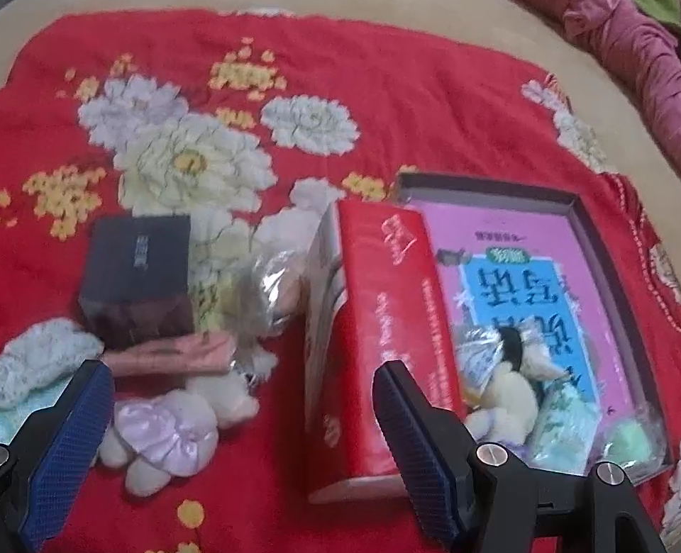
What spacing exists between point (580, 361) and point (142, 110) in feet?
1.746

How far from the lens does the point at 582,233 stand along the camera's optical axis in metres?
0.429

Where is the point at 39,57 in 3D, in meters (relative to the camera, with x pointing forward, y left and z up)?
(0.456, 0.413, 0.314)

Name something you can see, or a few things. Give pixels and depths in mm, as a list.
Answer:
- lilac dress (172,426): 231 mm
- dark tray (604,263): 396 mm
- dark blue box (140,277): 260 mm
- red tissue box (377,341): 233 mm

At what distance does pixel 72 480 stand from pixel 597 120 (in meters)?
0.823

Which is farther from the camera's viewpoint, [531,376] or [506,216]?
[506,216]

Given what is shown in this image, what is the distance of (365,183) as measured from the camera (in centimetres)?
42.7

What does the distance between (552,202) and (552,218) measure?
0.057 feet

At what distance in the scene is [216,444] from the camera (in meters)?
0.261

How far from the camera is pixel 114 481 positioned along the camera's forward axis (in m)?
0.224

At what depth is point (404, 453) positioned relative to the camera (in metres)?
0.097

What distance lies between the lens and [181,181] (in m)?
0.383

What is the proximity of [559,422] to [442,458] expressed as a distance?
0.249m

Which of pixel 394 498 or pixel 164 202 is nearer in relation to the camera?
pixel 394 498

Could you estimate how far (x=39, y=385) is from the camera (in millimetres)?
216

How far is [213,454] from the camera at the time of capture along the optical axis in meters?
0.256

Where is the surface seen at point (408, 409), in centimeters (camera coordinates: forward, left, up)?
(9.9, -1.7, -3.1)

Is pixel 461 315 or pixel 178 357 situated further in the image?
pixel 461 315
